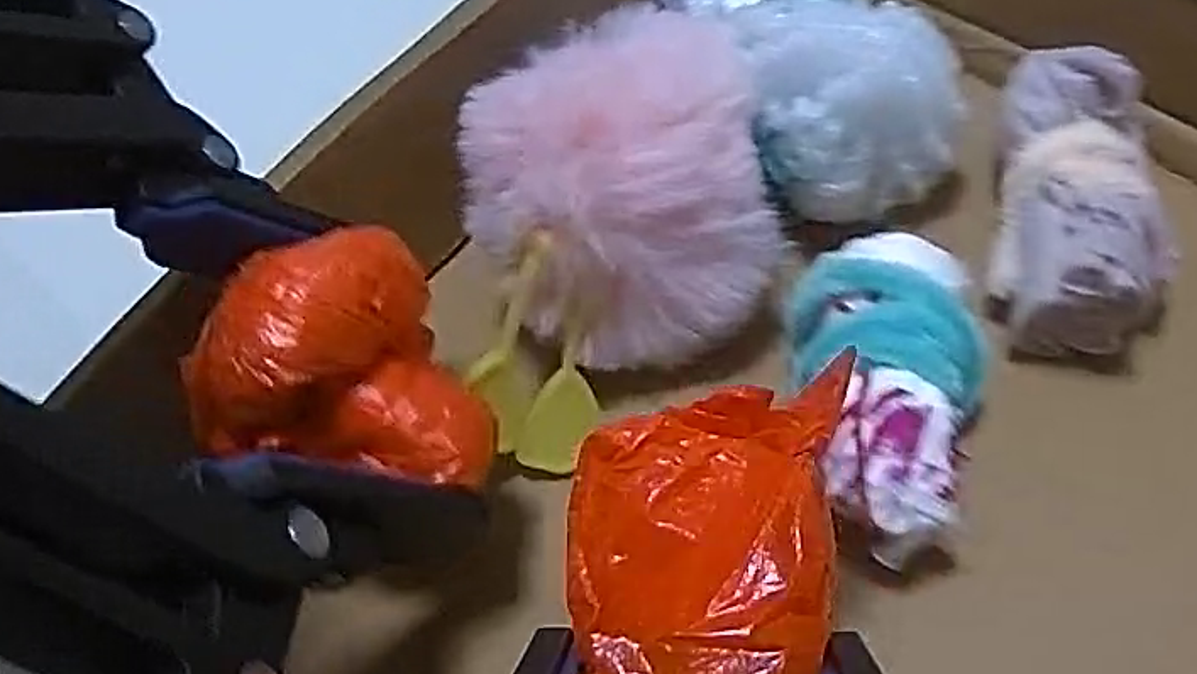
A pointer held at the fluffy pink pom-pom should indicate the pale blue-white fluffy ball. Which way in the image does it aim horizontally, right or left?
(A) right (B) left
A
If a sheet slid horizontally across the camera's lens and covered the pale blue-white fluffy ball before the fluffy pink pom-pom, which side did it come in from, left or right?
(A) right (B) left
A
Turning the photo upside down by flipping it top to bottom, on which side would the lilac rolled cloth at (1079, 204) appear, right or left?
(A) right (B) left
A
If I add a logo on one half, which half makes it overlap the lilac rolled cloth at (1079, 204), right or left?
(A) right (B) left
A
